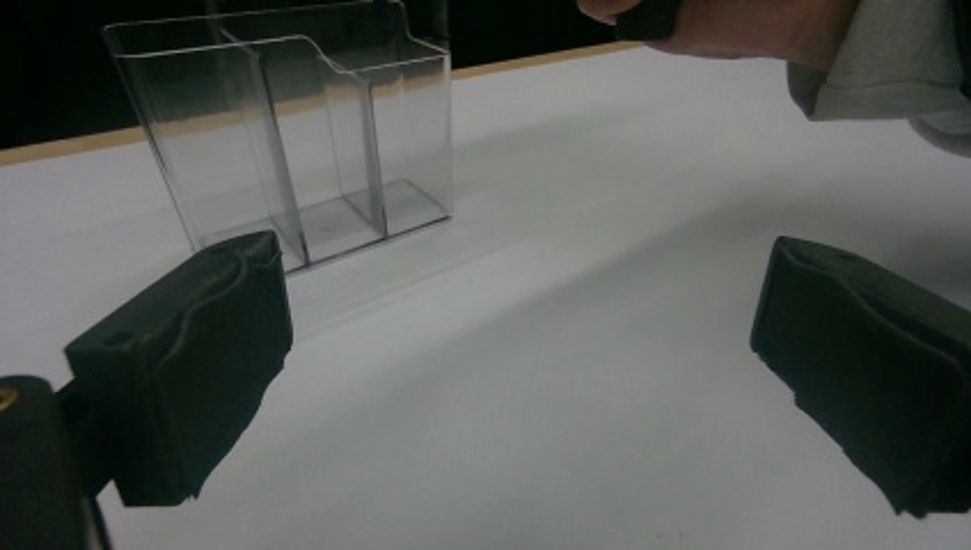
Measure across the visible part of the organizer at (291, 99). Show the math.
Real size ≈ 12.8 cm
Opposite edges: (153, 151), (450, 124)
Size in pixels = √((450 - 153)² + (151 - 124)²) = 298 px
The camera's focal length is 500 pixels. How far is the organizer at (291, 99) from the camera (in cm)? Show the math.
Distance from the camera = focal length · real size / size in pixels = 500 · 12.8 / 298 = 21.5 cm
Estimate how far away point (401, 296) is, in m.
0.224
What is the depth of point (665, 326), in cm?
21.1
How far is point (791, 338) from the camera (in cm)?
8.1
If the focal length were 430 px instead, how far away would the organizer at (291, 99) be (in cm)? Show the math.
Distance from the camera = focal length · real size / size in pixels = 430 · 12.8 / 298 = 18.5 cm
